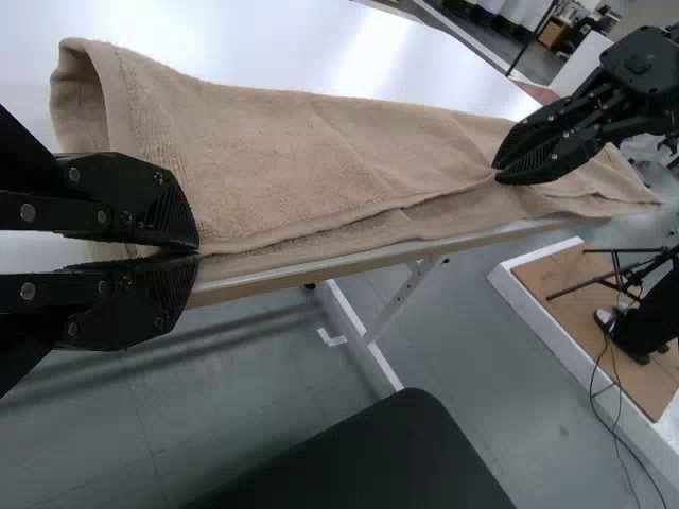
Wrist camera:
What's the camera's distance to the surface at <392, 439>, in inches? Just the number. 28.2
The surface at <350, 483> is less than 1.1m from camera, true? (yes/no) yes
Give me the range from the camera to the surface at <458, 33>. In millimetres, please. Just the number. 6421
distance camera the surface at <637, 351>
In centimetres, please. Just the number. 164.8
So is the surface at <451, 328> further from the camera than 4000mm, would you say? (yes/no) no
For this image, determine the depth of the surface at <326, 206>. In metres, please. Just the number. 0.277
